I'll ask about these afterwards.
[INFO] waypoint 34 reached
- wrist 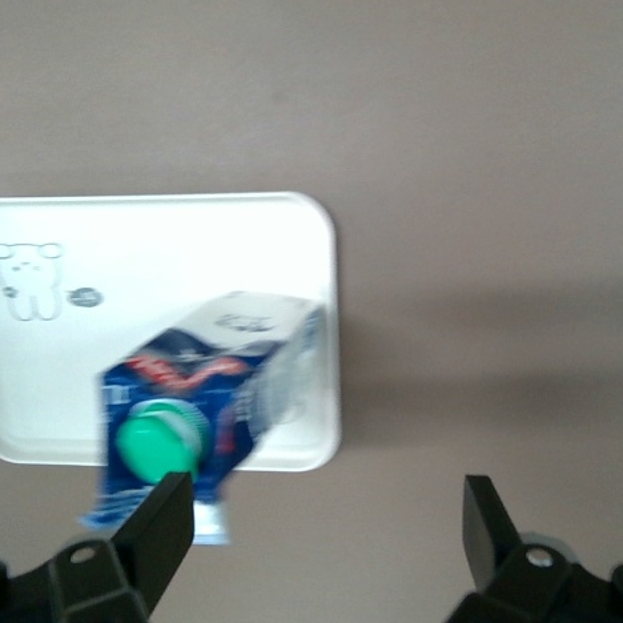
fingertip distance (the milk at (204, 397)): 9 cm
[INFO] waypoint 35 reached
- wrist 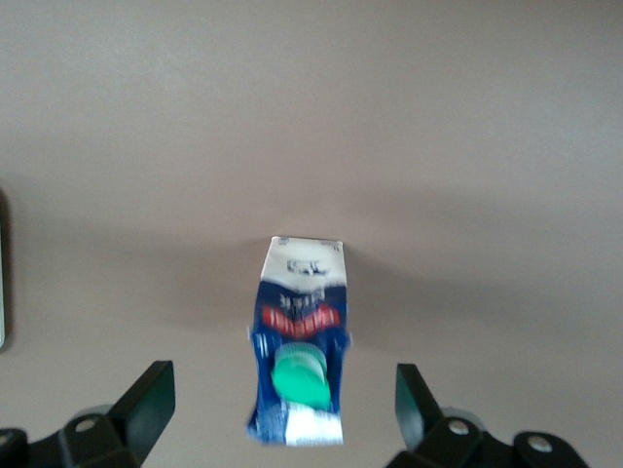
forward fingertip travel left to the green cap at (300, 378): 5 cm
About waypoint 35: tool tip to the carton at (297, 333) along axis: 7 cm
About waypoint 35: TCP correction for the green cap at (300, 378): 0 cm right; 3 cm down
